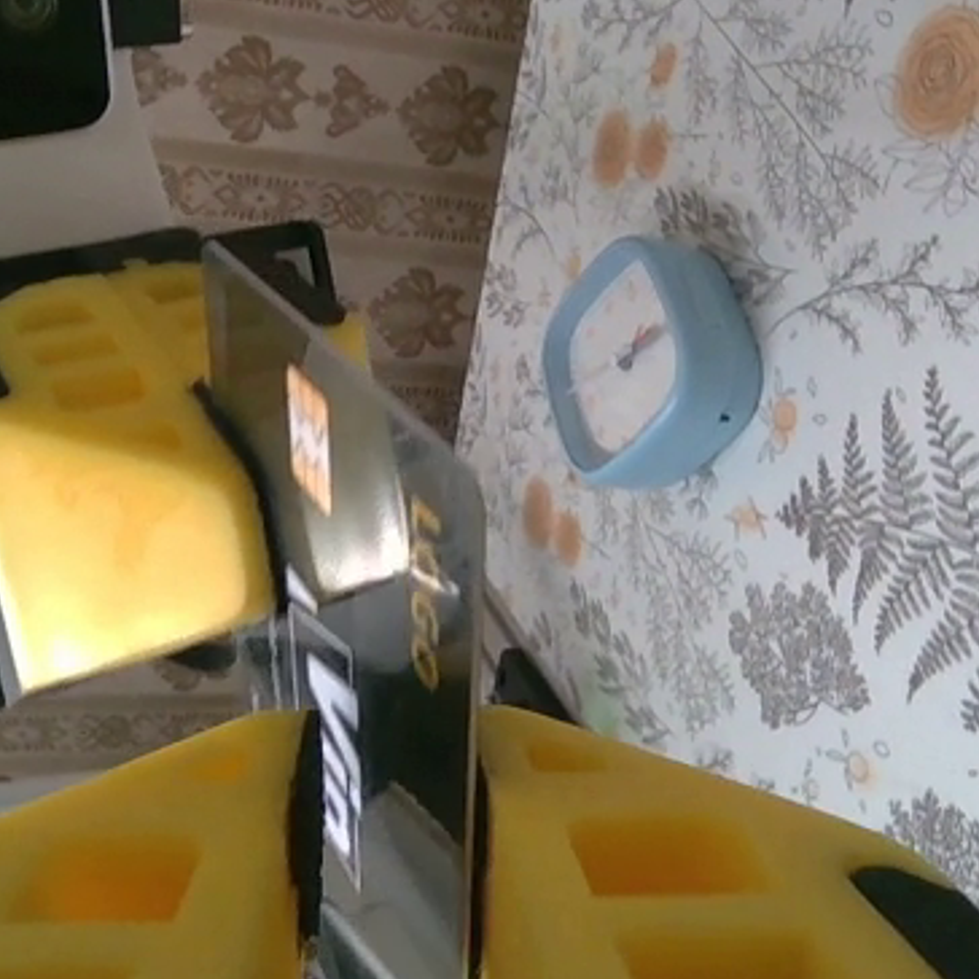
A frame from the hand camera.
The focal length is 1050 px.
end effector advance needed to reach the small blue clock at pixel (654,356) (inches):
12
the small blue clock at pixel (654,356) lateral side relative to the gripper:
right
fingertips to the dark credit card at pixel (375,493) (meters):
0.03
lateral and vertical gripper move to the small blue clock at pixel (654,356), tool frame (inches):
4 to the right, 4 down
